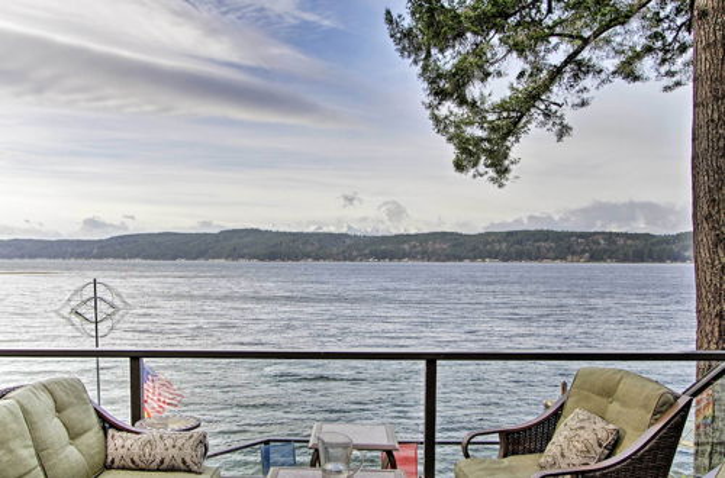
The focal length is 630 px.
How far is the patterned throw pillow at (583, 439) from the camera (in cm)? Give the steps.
Edges: (582, 408), (547, 470)
Real span ≈ 34.3 cm
Span in pixels = √((582 − 547)² + (470 − 408)²) = 71 px
Depth = focal length × real span / span in pixels = 630 × 34.3 / 71 = 304.4 cm
